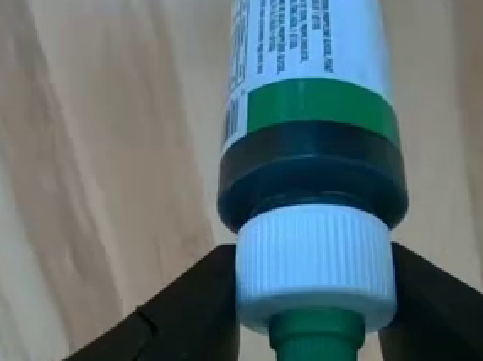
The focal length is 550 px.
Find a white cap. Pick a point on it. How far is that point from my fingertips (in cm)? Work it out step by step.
Where the fingertips would meet: pixel (312, 272), depth ≈ 11.0 cm
White cap: pixel (313, 248), depth ≈ 8.4 cm
Ahead = object depth − fingertip depth = 8.4 − 11.0 = -2.6 cm
Right of the fingertips ≈ -0.2 cm
Down from the fingertips ≈ -0.8 cm
Distance = √(ahead² + right² + down²) = √((-2.6)² + (-0.2)² + (-0.8)²) = 2.7 cm
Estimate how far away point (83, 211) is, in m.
0.21
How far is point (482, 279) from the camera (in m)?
0.21
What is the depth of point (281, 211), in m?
0.09
